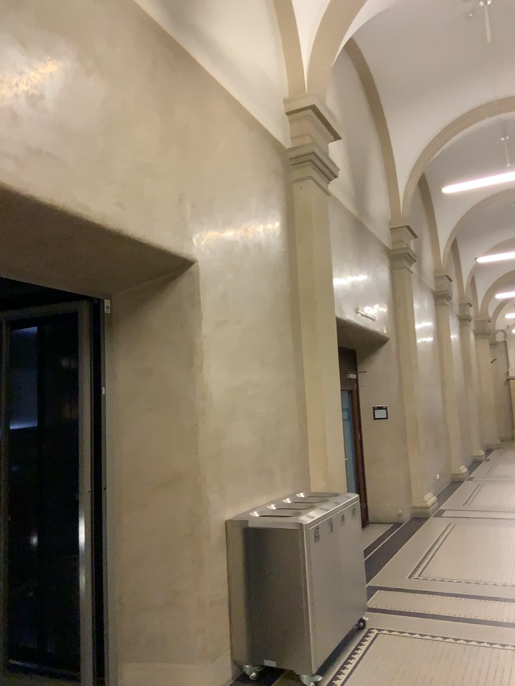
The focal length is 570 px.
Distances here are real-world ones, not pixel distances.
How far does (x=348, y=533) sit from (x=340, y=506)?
0.31m

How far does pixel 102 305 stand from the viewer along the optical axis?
3859 millimetres

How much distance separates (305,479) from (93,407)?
81.9 inches

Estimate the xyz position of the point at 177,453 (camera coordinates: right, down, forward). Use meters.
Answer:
(-0.51, 0.75, 3.66)

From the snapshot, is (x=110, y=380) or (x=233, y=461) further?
(x=233, y=461)

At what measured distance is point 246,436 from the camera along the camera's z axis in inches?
168

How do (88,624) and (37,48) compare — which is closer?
(37,48)

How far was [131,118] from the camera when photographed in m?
3.34

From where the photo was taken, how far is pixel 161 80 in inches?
144

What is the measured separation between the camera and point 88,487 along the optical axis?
3699 mm

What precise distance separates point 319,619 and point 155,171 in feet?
9.86

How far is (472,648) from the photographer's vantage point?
3947mm

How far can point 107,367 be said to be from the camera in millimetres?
3818

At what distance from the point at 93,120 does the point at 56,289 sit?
3.54ft

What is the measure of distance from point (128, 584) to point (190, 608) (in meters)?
0.43

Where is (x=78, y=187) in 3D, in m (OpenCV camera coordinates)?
(-0.90, -0.75, 2.88)

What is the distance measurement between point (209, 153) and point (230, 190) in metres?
0.38

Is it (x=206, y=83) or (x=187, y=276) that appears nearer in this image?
(x=187, y=276)

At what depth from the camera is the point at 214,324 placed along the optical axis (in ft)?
13.1

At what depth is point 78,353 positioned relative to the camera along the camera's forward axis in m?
3.90

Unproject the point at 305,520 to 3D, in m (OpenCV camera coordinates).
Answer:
(0.32, 1.20, 3.69)

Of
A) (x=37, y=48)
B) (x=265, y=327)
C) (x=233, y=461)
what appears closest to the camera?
(x=37, y=48)

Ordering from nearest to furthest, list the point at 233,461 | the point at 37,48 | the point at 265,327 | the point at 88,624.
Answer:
1. the point at 37,48
2. the point at 88,624
3. the point at 233,461
4. the point at 265,327
